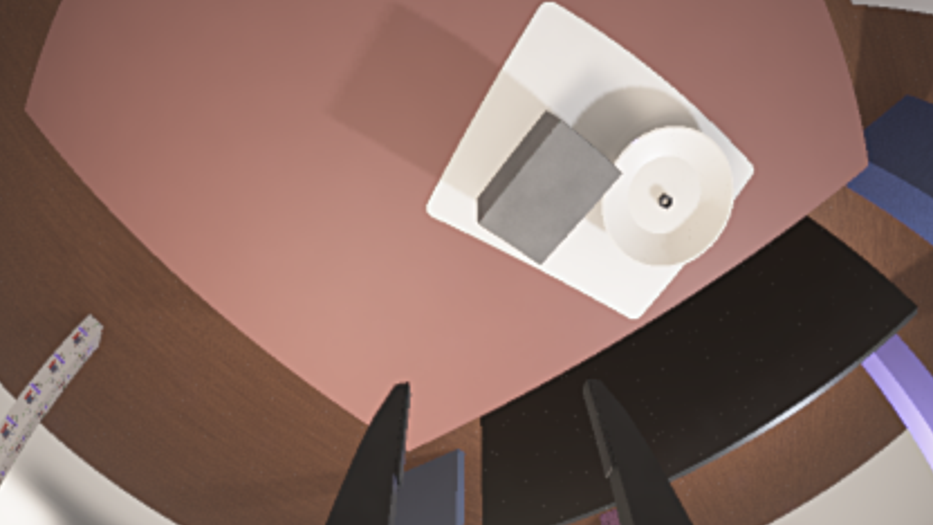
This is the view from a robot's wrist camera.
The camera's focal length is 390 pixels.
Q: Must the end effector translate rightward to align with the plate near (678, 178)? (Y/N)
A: Y
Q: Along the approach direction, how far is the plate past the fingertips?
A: About 30.5 cm
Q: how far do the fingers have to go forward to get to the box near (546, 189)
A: About 24.0 cm
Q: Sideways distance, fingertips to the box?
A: Right: 6.5 cm
